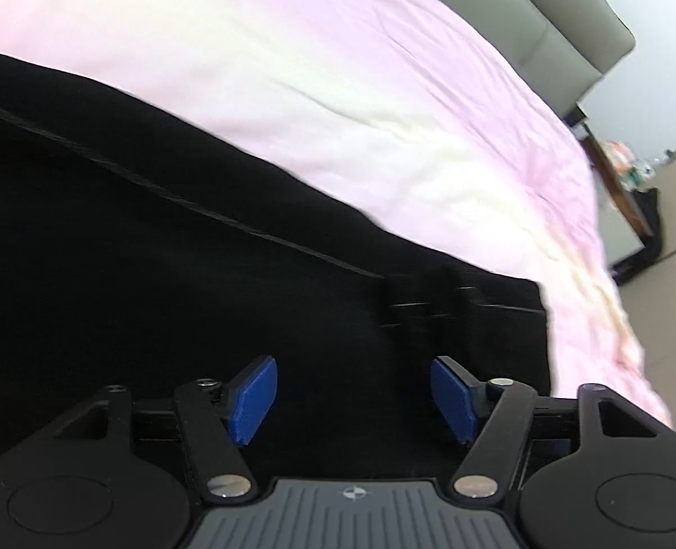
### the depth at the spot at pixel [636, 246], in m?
about 1.441m

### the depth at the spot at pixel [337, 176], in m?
about 0.396m

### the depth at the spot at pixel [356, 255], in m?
about 0.298m

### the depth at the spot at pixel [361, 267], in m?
about 0.302m

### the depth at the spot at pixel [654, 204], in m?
about 1.513m

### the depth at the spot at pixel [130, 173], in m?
about 0.193m

